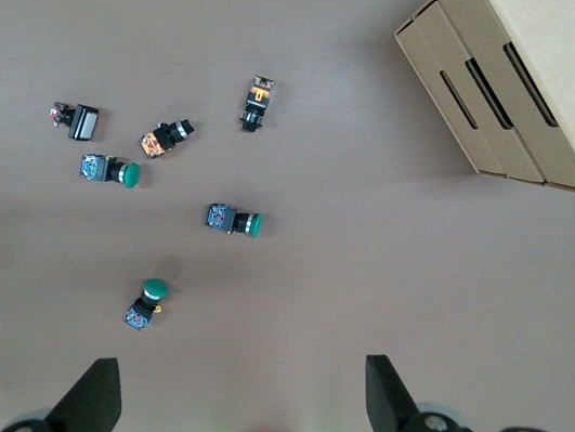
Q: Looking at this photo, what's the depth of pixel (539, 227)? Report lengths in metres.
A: Estimated at 0.654 metres.
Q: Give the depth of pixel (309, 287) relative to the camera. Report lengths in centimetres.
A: Approximately 66.9 centimetres.
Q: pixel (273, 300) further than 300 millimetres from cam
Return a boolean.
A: True
